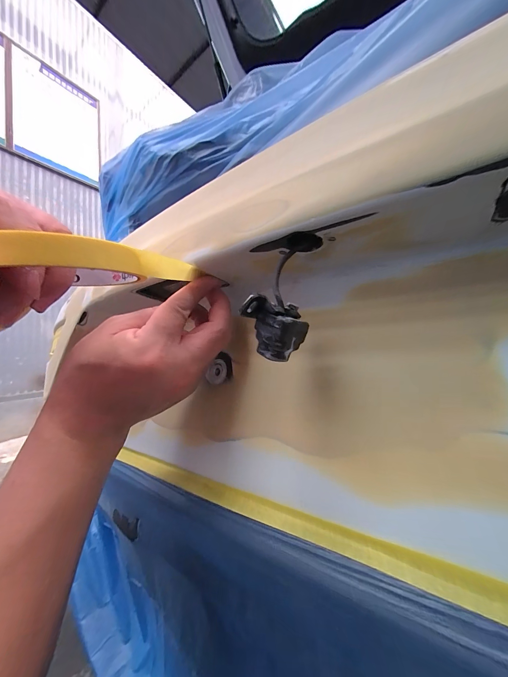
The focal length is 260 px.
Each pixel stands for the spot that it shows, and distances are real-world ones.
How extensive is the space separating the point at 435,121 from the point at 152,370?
0.178 metres

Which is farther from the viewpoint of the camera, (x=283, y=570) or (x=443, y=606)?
(x=283, y=570)

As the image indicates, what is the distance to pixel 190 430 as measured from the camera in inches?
8.84

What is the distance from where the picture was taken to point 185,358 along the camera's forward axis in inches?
6.62

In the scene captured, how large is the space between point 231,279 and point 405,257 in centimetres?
12.0

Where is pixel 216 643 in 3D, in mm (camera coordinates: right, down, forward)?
(-32, 262, 221)

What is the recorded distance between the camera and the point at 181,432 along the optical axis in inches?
9.13

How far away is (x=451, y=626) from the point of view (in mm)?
106

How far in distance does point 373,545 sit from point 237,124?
55.0cm

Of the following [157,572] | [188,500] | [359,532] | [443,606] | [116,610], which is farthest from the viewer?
[116,610]

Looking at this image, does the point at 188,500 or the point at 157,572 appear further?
the point at 157,572

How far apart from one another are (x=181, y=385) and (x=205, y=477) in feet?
0.303

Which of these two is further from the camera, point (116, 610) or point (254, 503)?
point (116, 610)

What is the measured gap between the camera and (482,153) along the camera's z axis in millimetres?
94

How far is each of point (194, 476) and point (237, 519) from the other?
0.186 ft

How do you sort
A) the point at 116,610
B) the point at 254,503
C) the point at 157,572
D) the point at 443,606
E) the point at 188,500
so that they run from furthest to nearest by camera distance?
the point at 116,610 > the point at 157,572 > the point at 188,500 > the point at 254,503 > the point at 443,606

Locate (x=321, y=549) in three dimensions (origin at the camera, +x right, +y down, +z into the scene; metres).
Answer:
(0.037, 0.116, 0.142)

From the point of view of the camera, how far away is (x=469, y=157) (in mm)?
96

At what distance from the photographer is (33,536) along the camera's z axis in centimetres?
13.3

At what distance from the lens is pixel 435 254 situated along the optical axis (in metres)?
0.147

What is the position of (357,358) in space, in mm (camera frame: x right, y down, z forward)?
(63, 12, 156)

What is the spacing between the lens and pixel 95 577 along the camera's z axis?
40.0 cm

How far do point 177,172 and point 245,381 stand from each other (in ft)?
1.496
